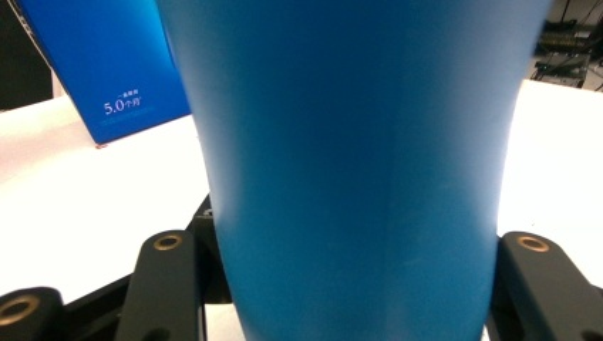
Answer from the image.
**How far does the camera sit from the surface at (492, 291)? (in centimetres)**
approximately 7.2 centimetres

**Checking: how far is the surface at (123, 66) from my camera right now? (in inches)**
approximately 11.0 inches

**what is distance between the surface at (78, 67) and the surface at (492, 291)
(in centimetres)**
approximately 32.2 centimetres

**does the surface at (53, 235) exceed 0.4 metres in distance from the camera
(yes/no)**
no

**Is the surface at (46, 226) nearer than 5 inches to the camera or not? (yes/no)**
no

